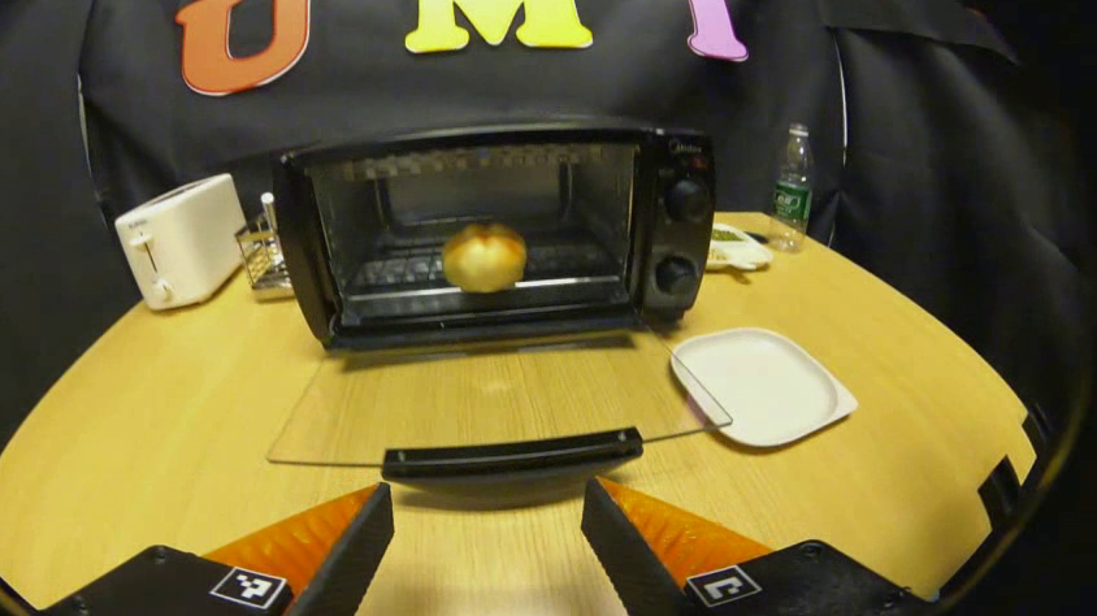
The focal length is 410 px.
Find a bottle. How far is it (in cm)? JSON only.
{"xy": [794, 159], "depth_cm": 43.0}
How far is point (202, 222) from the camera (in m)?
0.44
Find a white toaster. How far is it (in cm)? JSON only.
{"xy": [177, 230], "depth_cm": 39.3}
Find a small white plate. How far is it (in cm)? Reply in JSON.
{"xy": [749, 371], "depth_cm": 28.0}
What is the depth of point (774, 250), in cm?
49.6
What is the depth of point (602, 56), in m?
0.59
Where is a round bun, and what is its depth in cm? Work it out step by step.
Pixel: (482, 254)
Edges: (442, 258), (525, 258)
Size in the image = 525 - 442 = 83 px
Physical size ≈ 6.4 cm
Distance from the camera = focal length · physical size / size in the image = 410 · 6.4 / 83 = 31.6 cm
